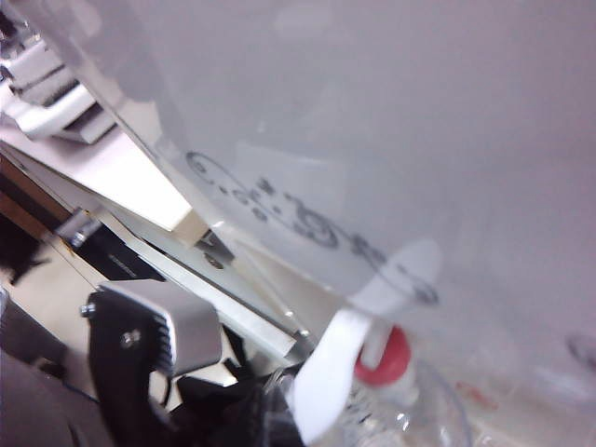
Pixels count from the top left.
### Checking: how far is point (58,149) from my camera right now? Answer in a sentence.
Point (58,149) sits 0.57m from the camera.

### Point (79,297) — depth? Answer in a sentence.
The camera sees point (79,297) at a depth of 1.74m.

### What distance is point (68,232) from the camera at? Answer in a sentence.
Relative to the camera, point (68,232) sits at a depth of 1.47m.

